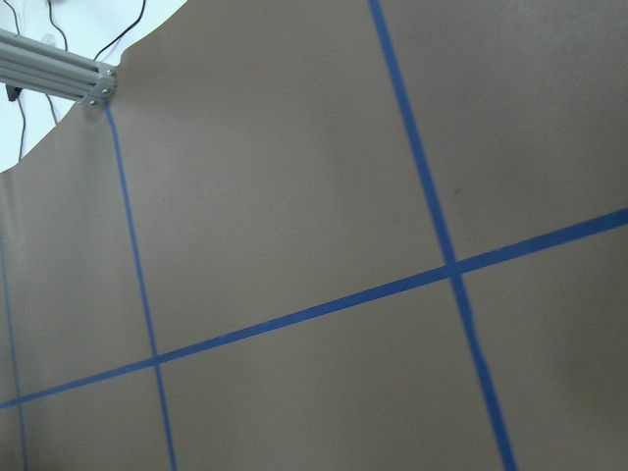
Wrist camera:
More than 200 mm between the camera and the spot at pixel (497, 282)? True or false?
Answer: True.
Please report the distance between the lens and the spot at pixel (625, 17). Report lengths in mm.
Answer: Around 298 mm.
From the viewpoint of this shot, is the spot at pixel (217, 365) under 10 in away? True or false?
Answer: False.
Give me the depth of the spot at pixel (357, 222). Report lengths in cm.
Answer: I'd say 41.0 cm.
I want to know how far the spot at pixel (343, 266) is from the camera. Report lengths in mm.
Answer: That's 417 mm.
